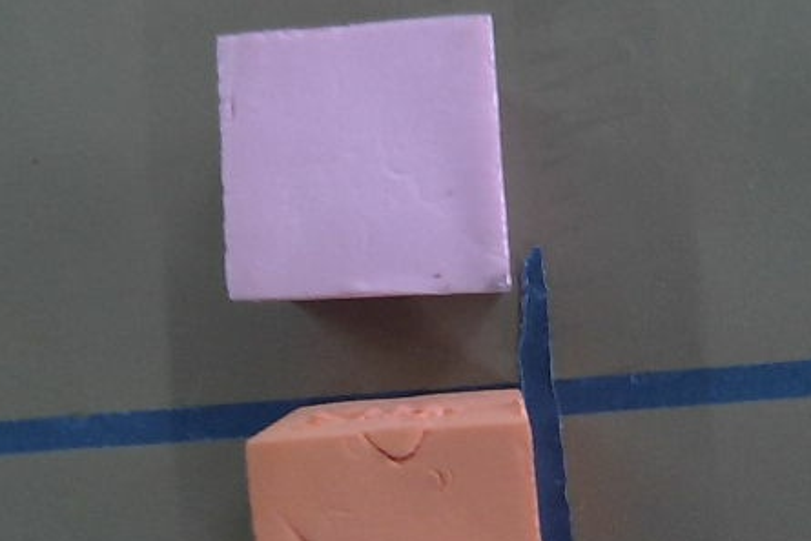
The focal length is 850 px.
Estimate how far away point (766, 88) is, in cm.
23.3
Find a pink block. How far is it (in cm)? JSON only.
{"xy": [361, 128], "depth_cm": 18.2}
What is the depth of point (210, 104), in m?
0.248
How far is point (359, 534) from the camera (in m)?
0.172
